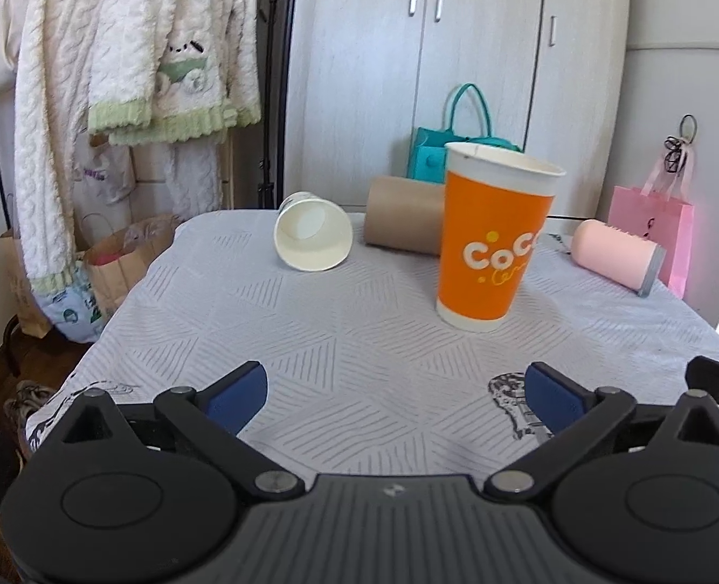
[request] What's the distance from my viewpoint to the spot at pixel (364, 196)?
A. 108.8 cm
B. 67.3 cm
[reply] A
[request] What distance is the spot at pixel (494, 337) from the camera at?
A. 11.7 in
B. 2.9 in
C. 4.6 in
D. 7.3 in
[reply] A
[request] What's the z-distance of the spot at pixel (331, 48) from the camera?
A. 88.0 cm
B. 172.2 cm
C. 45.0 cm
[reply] A
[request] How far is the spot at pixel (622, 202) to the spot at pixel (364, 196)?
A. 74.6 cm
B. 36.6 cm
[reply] A
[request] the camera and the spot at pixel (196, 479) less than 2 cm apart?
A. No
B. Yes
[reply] A
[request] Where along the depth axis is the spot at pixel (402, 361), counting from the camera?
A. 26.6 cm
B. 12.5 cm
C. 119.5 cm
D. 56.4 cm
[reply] A
